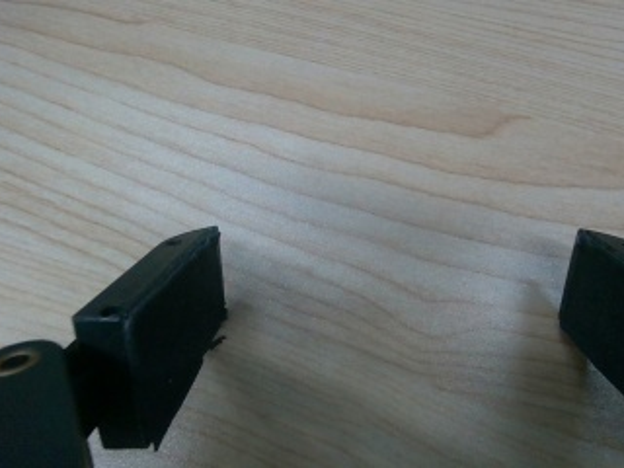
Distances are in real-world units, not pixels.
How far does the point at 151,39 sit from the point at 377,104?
0.279 feet

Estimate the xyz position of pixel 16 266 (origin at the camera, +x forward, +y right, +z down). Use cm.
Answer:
(11.7, -7.7, 0.8)

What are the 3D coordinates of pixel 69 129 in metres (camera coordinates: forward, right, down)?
(0.138, -0.075, -0.032)

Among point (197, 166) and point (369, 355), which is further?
point (197, 166)

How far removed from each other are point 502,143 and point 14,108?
0.505ft

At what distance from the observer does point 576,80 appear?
0.430 ft

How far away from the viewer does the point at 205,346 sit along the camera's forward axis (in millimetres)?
87

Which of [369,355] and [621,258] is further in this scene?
[369,355]

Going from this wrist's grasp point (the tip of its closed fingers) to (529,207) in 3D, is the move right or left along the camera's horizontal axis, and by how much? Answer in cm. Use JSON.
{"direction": "right", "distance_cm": 4.1}

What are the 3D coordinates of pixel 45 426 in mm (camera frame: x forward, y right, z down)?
(50, -29, 21)

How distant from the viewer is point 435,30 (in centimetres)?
14.7

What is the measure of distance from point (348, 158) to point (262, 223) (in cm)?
3.2

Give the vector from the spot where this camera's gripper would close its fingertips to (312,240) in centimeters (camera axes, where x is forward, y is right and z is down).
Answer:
(0.2, -1.9, -0.5)

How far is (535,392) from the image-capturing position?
91 mm

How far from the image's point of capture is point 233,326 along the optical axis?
105mm

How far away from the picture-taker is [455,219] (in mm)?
112

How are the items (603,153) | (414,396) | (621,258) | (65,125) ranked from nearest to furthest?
(621,258) → (414,396) → (603,153) → (65,125)

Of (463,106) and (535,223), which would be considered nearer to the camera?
(535,223)

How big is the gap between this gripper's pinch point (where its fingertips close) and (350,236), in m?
0.011

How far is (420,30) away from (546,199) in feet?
0.252

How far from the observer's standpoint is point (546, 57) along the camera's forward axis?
0.137 metres

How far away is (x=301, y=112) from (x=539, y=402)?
4.05 inches

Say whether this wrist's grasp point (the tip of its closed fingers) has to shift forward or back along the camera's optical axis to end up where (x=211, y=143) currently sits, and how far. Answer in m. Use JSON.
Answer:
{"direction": "forward", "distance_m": 0.020}

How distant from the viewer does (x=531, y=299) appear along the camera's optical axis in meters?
0.100

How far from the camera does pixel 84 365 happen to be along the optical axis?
63 mm

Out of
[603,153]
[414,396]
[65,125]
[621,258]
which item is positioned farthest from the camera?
[65,125]
